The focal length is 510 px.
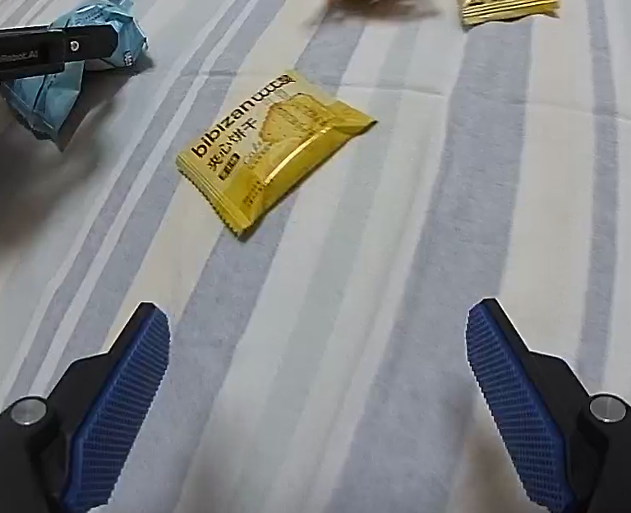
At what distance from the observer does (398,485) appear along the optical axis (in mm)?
148

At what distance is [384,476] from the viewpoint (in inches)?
5.91

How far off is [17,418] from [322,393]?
0.360ft

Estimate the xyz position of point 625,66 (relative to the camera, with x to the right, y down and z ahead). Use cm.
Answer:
(15.1, -8.6, 19.9)

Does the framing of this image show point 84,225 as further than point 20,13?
No

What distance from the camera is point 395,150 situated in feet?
0.683

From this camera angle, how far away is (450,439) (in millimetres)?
151

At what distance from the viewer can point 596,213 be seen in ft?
0.566

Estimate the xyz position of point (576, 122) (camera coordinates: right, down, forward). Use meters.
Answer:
(0.113, -0.054, 0.192)

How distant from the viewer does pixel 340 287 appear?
0.614 ft

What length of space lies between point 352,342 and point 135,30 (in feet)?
0.717

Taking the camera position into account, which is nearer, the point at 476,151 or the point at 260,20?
the point at 476,151

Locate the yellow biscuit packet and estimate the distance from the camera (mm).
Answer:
(271, 148), 210 mm

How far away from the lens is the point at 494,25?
0.229m

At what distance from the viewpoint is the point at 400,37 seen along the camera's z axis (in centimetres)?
24.1

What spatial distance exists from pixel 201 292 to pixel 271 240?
0.116ft

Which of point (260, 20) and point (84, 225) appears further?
point (260, 20)

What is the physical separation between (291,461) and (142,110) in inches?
7.84
